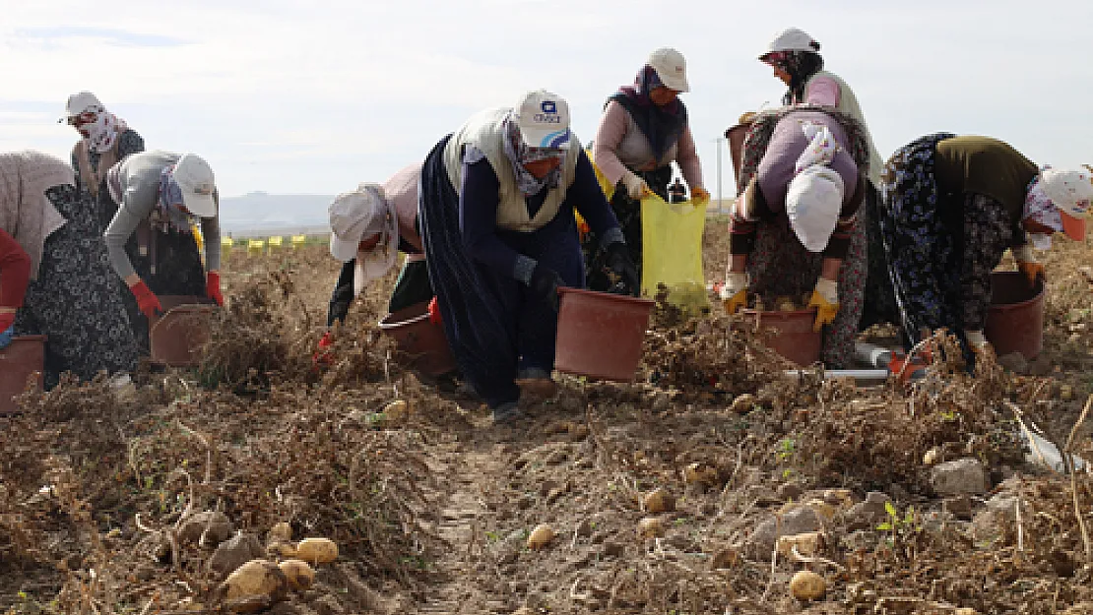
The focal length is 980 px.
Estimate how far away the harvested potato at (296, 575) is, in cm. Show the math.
Edge pixels: (279, 570), (315, 570)
Real span ≈ 8.0 cm
Apparent span = 315 − 279 = 36 px
Distance from the camera = focal length × real span ÷ apparent span = 980 × 8.0 ÷ 36 = 217.8 cm
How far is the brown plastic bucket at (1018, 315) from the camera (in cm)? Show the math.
Edge pixels: (1014, 270), (1014, 354)
Real span ≈ 37.3 cm
Apparent span = 354 − 270 = 84 px
Distance from the camera = focal length × real span ÷ apparent span = 980 × 37.3 ÷ 84 = 435.2 cm
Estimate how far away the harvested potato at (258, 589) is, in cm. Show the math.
Edge pixels: (224, 586), (285, 586)
Real span ≈ 13.1 cm
Apparent span = 285 − 224 = 61 px
Distance from the camera = focal length × real span ÷ apparent span = 980 × 13.1 ÷ 61 = 210.5 cm
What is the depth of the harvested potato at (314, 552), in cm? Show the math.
Edge pixels: (294, 550), (339, 550)
Real span ≈ 10.8 cm
Apparent span = 339 − 294 = 45 px
Distance from the camera = focal length × real span ÷ apparent span = 980 × 10.8 ÷ 45 = 235.2 cm
